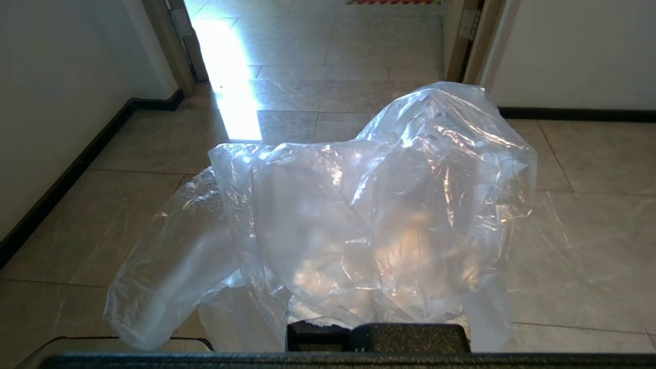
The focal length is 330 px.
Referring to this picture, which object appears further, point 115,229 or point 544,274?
point 115,229

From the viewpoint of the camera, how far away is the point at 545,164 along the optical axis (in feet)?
3.503

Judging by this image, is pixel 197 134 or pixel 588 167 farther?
pixel 197 134

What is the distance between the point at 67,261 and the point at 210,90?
0.871m

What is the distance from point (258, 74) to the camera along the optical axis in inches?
60.86

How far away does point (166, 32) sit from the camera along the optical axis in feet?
4.093

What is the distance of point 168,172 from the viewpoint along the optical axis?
3.655ft

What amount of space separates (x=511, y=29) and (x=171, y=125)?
1240mm

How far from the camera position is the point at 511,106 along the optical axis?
3.964 ft

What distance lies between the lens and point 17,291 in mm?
838

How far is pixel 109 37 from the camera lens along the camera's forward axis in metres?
1.177

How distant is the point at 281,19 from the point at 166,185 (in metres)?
1.405

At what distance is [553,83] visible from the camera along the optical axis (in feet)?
3.700

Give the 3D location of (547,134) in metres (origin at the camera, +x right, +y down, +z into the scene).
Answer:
(0.779, -0.187, 1.172)

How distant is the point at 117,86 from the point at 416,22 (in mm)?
1572

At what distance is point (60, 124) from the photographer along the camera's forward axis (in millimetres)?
1043

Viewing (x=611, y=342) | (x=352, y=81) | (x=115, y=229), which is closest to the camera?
(x=611, y=342)

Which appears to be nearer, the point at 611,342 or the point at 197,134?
the point at 611,342

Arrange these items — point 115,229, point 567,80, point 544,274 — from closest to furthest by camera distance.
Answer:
1. point 544,274
2. point 115,229
3. point 567,80

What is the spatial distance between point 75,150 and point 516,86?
1.525 metres

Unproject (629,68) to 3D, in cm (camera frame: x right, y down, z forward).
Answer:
(97.9, -38.3, 106.9)

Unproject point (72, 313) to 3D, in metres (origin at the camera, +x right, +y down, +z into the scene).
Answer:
(-0.619, 0.306, 0.794)

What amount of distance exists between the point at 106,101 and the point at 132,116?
0.132 meters
